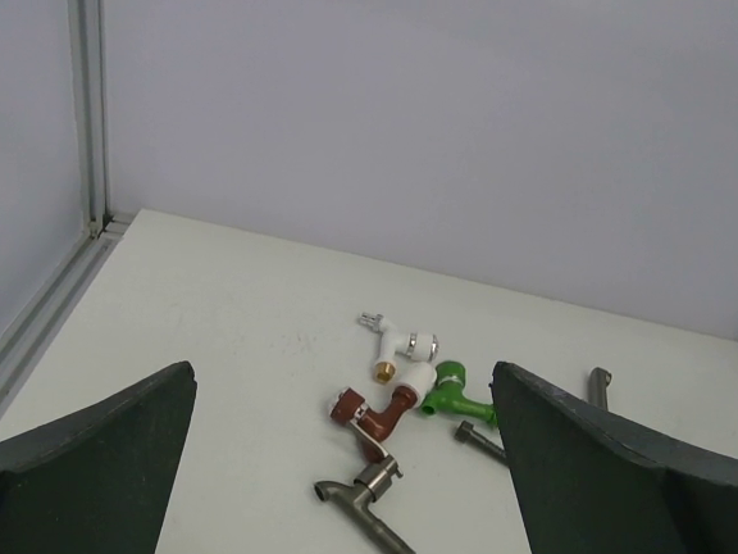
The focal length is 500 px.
- After a 16 centimetres push forward along its pointing axis, is the end effector still shy of the faucet near 354,499? (yes/no)
- no
